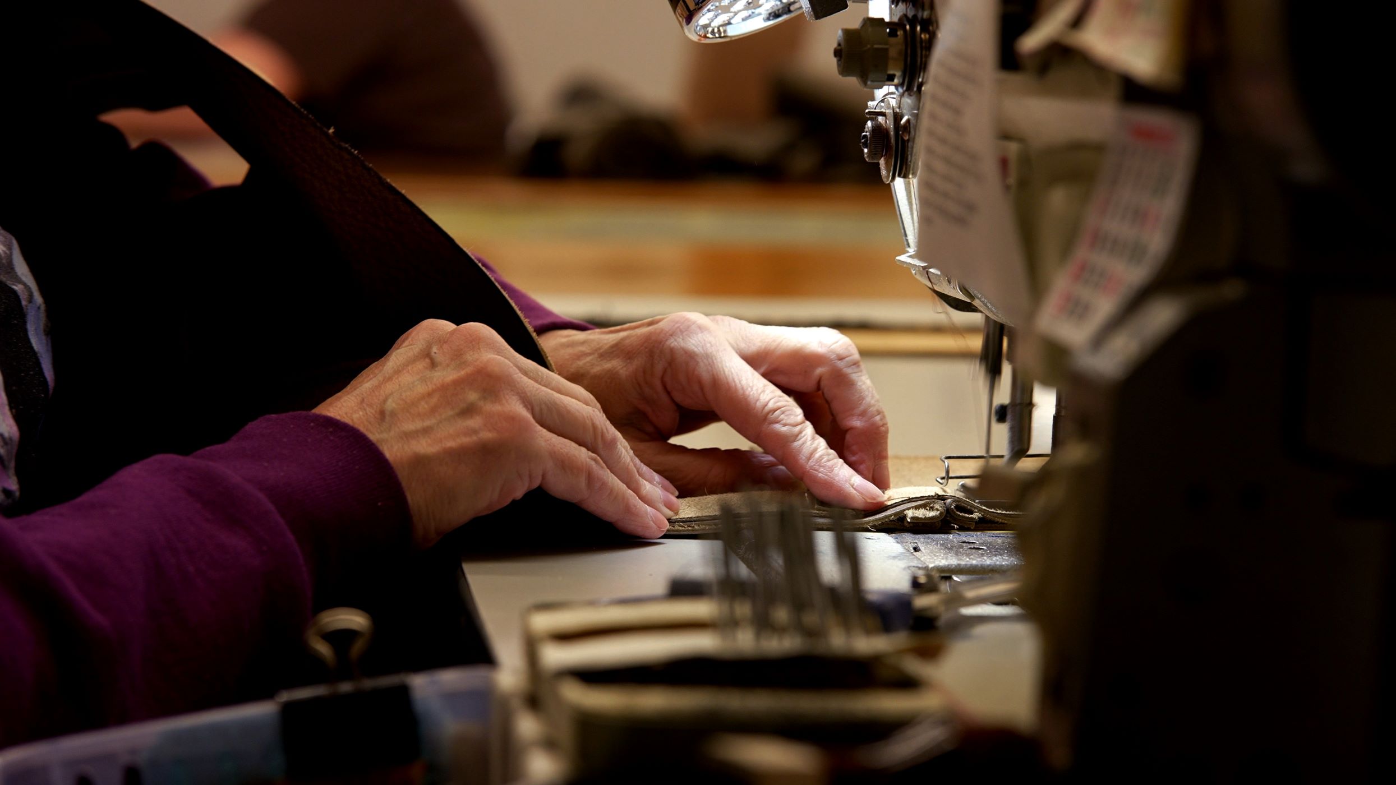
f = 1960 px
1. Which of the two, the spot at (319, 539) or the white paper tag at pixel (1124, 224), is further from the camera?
spot at (319, 539)
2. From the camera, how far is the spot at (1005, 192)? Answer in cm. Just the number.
81.7
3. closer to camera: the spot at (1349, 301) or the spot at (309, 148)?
spot at (1349, 301)
